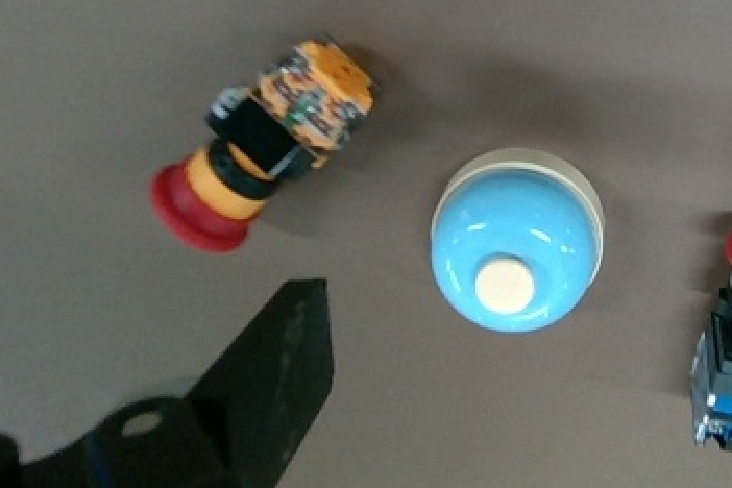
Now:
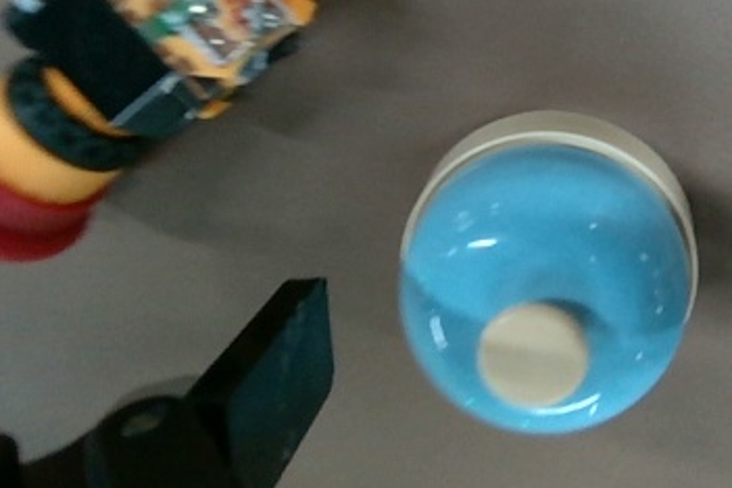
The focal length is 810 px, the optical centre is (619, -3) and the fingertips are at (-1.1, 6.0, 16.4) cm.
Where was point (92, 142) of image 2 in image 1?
[256, 184]
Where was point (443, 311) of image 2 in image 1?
[456, 267]
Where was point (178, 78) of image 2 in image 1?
[302, 147]
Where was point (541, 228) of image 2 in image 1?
[506, 217]
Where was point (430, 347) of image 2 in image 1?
[451, 286]
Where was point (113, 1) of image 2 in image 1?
[266, 108]
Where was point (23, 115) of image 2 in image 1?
[220, 171]
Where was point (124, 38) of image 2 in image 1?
[273, 128]
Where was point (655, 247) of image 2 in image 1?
[571, 223]
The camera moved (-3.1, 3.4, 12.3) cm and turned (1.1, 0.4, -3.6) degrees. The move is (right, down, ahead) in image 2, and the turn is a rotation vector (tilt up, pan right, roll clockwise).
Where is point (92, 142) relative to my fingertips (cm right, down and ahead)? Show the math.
In image 1: (256, 184)
Lens distortion: small
With the camera's turn undone = (256, 184) rotated by (-1.1, -0.4, 3.6) degrees = (236, 178)
Parallax in x = 236 − 92 = 144 px
Pixels from centre = 236 − 619 = -383 px
Depth = (focal length × move right − pixels from centre × move ahead) ÷ parallax = (810 × (-3.1) − (-383) × 12.3) ÷ 144 = (-2511 − (-4710.9)) ÷ 144 = 2199.9 ÷ 144 = 15.3 cm
Right of the camera ≈ -10.1 cm
Down from the camera ≈ 2.8 cm
From the fingertips = (right, down, depth) − fingertips = (-10.1, 2.8, 15.3) − (-1.1, 6.0, 16.4) = (-9.0, -3.2, -1.1) cm
Between the fingers? no
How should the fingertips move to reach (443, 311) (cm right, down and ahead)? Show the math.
In image 1: (456, 267)
Lens distortion: small, but the shift is too small to rely on once the turn is undone
Depth ≈ 14.9 cm
Right of the camera = (x − centre x) × depth ÷ focal length = (443 − 619) × 14.9 ÷ 810 = -3.2 cm
Down from the camera = (y − centre y) × depth ÷ focal length = (311 − (-3)) × 14.9 ÷ 810 = 5.8 cm
From the fingertips = (right, down, depth) − fingertips = (-3.2, 5.8, 14.9) − (-1.1, 6.0, 16.4) = (-2.1, -0.2, -1.5) cm
Between the fingers? maybe
